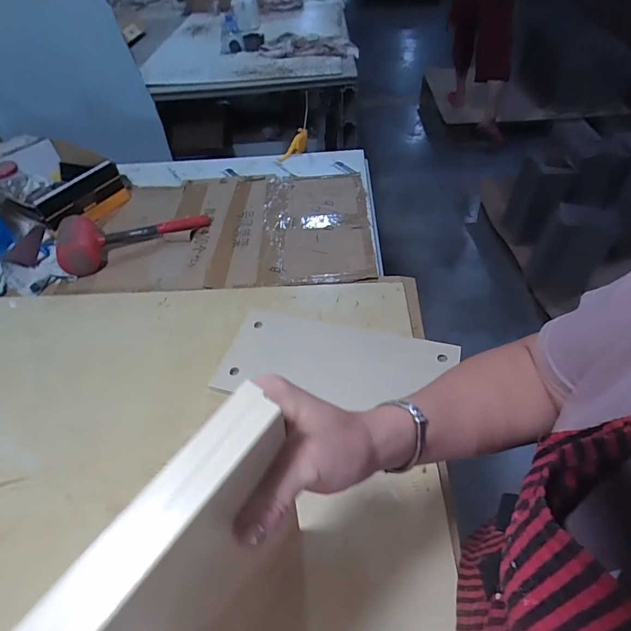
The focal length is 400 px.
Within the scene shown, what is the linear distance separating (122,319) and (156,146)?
1102mm

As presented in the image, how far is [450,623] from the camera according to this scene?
0.409 meters

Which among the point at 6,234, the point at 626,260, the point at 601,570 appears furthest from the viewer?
the point at 626,260

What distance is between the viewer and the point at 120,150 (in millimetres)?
1551

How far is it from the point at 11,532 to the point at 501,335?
1.985 m

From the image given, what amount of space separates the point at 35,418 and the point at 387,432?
0.573 meters

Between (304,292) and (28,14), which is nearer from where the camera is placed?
(304,292)

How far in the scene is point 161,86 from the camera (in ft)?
4.598

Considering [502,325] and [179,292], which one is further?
[502,325]

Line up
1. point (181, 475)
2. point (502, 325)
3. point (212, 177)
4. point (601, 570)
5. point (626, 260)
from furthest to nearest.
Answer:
point (502, 325) → point (626, 260) → point (212, 177) → point (601, 570) → point (181, 475)

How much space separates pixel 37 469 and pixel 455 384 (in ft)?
1.824

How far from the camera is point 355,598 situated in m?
0.428

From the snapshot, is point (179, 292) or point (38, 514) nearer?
point (38, 514)

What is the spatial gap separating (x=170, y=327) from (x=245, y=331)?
0.141 m

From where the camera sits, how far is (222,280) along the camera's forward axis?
2.525 feet

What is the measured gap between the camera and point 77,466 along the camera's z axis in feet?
1.780

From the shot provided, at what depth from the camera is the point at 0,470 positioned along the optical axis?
0.546m

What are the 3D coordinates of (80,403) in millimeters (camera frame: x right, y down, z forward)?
(-353, 132, 606)

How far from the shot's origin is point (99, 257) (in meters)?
0.810

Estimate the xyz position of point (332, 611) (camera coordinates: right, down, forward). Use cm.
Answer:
(1.8, 30.9, 42.2)

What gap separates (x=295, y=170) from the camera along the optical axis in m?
1.020

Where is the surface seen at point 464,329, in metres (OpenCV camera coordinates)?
(0.725, 0.070, 1.959)

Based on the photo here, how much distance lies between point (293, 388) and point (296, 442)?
0.131 feet
